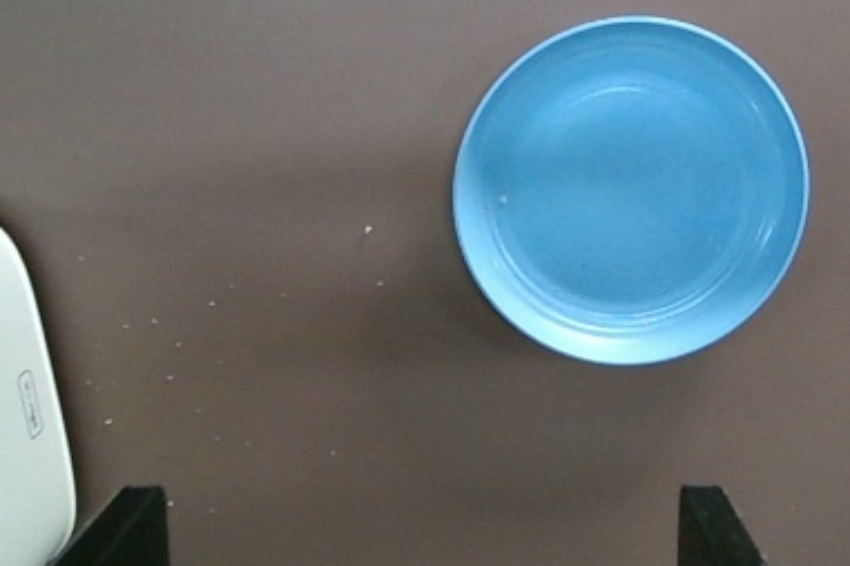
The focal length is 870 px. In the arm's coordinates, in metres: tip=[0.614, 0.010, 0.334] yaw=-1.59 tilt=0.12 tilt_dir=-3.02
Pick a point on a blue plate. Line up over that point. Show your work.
Blue plate: pixel (634, 170)
Going straight down, the gripper lands at: (451, 170)
Error right in the picture: about 0.105 m
Error up in the picture: about -0.006 m
Picture right, in the arm's axes = (cos(yaw), sin(yaw)) = (cos(-1.59), sin(-1.59)) = (-0.019, -1.000)
Picture up, in the arm's axes = (-sin(yaw), cos(yaw)) = (1.000, -0.019)
Move = error right * picture right + error up * picture up = 0.105 * (-0.019, -1.000) + (-0.006) * (1.000, -0.019) = (-0.008, -0.105) m
New position = tip + move = (0.614, 0.010) + (-0.008, -0.105) = (0.606, -0.095) m
Distance to move = sqrt((-0.008)^2 + (-0.105)^2) = 0.105 m
Lined up before the move (within 0.02 m)? 0.105 >= 0.02, so no
